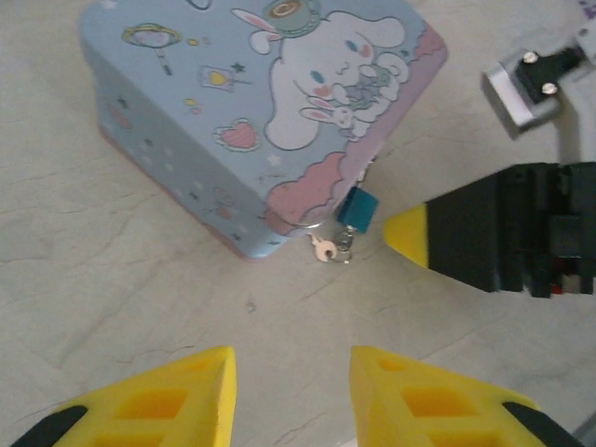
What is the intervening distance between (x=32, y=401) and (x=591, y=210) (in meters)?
0.256

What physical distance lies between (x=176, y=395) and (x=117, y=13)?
0.152 meters

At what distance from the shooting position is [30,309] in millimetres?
168

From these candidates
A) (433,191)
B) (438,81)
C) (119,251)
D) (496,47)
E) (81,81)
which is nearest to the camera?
(119,251)

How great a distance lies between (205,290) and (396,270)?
5.10 inches

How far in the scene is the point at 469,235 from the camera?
0.622ft

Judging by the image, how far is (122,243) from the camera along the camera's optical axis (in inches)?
7.58

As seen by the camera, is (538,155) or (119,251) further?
(538,155)

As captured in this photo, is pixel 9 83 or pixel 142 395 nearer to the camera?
pixel 142 395

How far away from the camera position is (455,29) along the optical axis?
38.3 cm

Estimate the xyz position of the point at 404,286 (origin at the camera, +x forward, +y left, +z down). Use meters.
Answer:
(0.254, -0.072, 0.043)

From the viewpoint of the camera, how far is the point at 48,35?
213 millimetres

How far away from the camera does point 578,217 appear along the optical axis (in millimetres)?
164

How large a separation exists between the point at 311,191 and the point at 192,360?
0.094 meters

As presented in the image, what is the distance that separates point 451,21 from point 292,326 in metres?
0.355

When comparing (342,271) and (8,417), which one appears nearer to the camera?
(8,417)

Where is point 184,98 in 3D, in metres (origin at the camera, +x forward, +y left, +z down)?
(0.150, 0.046, -0.051)

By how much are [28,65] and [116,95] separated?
0.090 meters

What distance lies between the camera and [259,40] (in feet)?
0.574

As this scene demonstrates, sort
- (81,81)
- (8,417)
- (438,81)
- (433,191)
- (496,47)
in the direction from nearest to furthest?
(8,417) < (81,81) < (433,191) < (438,81) < (496,47)

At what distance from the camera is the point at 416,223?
0.666 feet

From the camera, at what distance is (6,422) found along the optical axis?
0.152m

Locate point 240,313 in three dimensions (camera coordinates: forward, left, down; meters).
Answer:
(0.205, 0.031, 0.050)
